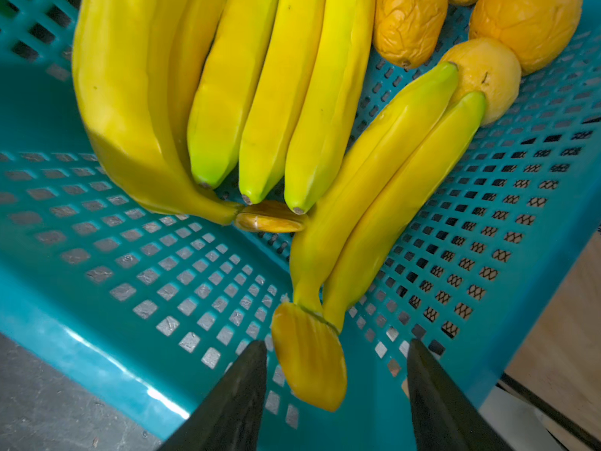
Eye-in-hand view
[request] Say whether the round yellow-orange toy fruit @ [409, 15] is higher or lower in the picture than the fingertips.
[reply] Higher
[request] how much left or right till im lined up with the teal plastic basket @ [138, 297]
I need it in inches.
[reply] 3.0 in to the left
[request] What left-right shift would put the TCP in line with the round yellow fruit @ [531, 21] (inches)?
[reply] 4.9 in to the right
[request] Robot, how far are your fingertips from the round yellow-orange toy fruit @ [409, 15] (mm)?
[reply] 186 mm
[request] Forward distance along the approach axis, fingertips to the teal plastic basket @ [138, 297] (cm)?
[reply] 1.5 cm
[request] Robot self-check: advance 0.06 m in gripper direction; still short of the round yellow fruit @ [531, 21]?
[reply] Yes
